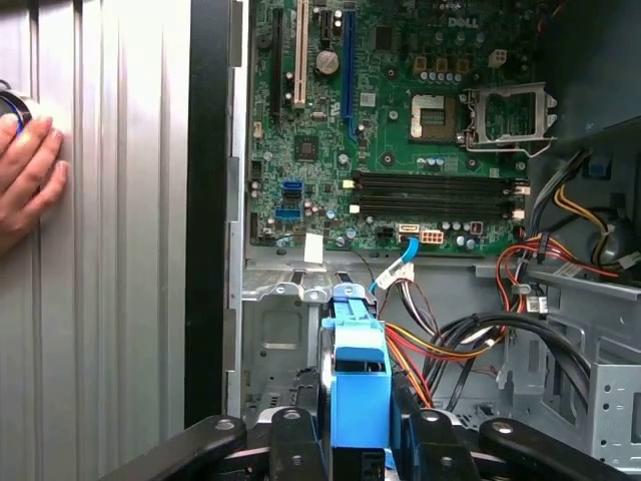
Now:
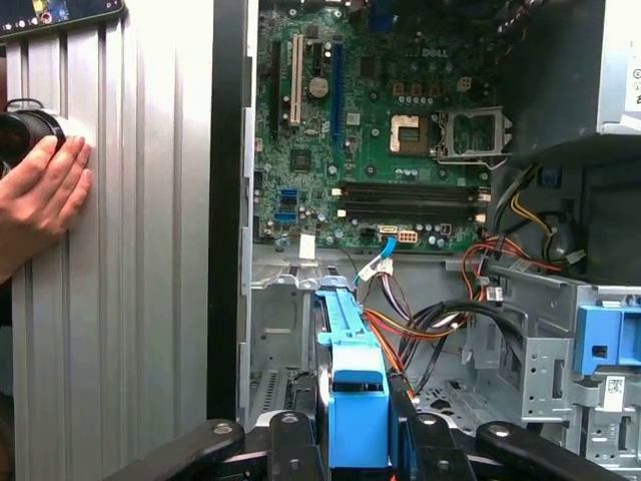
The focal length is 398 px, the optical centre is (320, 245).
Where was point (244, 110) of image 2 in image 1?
[233, 70]
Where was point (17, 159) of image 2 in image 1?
out of view
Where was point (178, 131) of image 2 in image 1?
[166, 115]
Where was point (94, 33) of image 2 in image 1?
[69, 4]
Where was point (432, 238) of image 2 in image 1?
[460, 239]
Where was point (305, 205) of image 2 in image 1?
[312, 201]
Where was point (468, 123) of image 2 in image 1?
[502, 104]
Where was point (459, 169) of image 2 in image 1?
[491, 158]
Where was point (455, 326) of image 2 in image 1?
[490, 343]
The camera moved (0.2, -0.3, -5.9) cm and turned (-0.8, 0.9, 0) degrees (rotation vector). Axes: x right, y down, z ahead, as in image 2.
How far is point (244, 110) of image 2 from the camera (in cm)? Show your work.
In image 1: (233, 70)
Lens distortion: small
Corrected for the turn = (233, 70) rotated by (0.8, -0.9, 0) degrees = (226, 63)
Disparity in y = 63 - 110 = -47 px
Pixels from centre = 63 - 245 = -182 px
Depth = (focal length × move down - pixels from centre × move ahead) / disparity = (398 × (-0.3) - (-182) × (-5.9)) / (-47) = (-119.4 - 1073.8) / (-47) = -1193.2 / (-47) = 25.4 cm
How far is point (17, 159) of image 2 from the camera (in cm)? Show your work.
In image 1: out of view, so can't triangulate
Depth ≈ 36.6 cm
